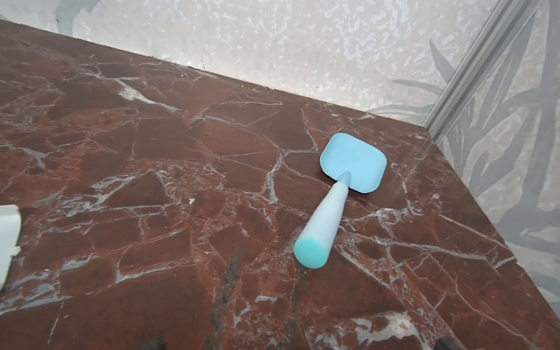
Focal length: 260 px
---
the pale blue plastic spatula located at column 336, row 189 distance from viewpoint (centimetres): 24.9
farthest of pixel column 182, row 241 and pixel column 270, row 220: pixel column 270, row 220
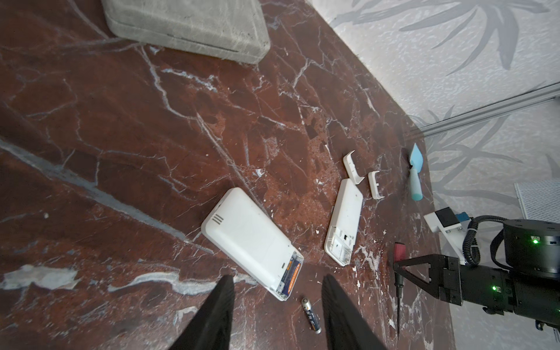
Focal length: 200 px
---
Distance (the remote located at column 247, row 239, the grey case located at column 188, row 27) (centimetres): 19.9
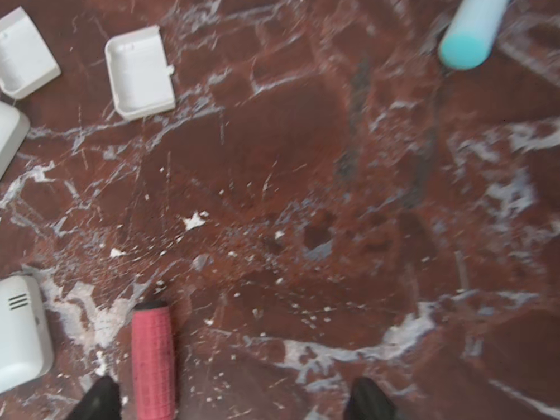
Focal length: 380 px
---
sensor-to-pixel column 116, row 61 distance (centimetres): 23.2
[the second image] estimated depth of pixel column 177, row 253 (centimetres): 17.3
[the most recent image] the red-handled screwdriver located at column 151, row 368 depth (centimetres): 19.3
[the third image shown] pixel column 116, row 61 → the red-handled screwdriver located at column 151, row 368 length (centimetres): 17.7
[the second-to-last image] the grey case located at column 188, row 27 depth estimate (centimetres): 18.3
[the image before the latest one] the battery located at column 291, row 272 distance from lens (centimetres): 23.2
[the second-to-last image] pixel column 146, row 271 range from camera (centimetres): 15.7
